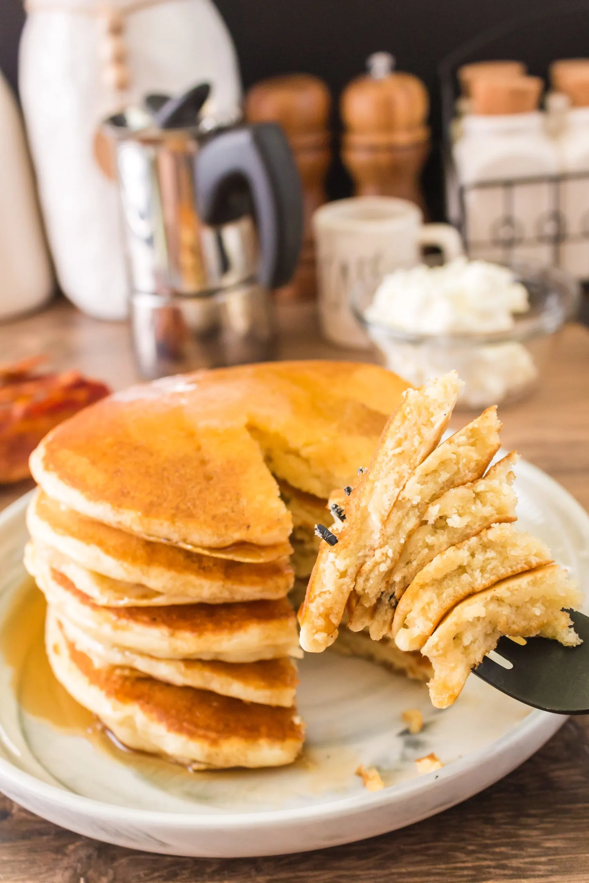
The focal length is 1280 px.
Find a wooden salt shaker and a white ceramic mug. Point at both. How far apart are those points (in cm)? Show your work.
Wooden salt shaker: pixel (307, 151), depth ≈ 85.9 cm
White ceramic mug: pixel (367, 253), depth ≈ 78.6 cm
Difference across the image ≈ 8.7 cm
Depth difference = 85.9 − 78.6 = 7.3 cm
Straight-line distance = √(difference across the image² + depth difference²) = √(8.7² + 7.3²) = 11.4 cm
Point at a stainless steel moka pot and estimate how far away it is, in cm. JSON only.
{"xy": [203, 236], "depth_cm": 72.7}
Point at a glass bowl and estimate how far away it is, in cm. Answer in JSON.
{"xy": [479, 350], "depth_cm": 69.8}
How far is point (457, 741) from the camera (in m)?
0.498
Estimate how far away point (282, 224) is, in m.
0.687
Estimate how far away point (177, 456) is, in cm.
52.6
